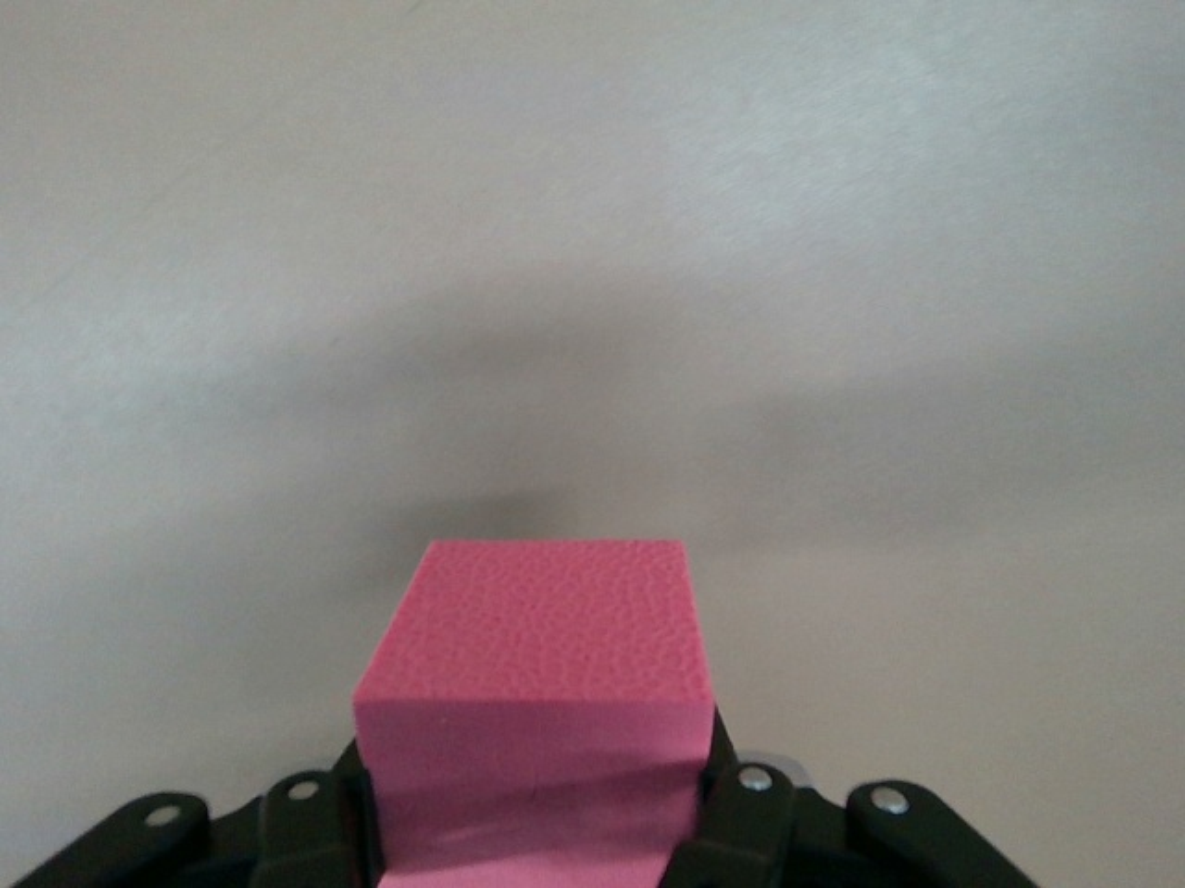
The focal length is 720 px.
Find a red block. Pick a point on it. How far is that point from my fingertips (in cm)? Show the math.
Where the fingertips would meet: pixel (549, 707), depth ≈ 16.4 cm
Red block: pixel (532, 698), depth ≈ 11.5 cm
Ahead = object depth − fingertip depth = 11.5 − 16.4 = -4.9 cm
Right of the fingertips ≈ 0.0 cm
Down from the fingertips ≈ -1.9 cm
Total distance = √(ahead² + right² + down²) = √((-4.9)² + 0.0² + (-1.9)²) = 5.3 cm
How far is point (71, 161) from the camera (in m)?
0.26
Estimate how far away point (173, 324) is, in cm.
27.8
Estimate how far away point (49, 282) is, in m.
0.28
